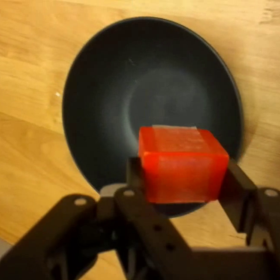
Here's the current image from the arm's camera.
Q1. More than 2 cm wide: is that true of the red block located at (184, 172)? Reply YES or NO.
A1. YES

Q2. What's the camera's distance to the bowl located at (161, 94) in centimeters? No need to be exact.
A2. about 31 cm

